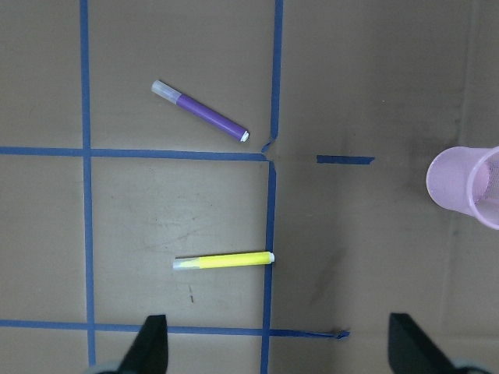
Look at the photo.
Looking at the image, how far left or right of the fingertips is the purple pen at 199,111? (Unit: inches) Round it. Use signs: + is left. 3
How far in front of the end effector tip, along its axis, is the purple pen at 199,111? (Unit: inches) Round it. 12
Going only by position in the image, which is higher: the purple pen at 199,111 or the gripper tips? the purple pen at 199,111
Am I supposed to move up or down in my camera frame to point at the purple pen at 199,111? up
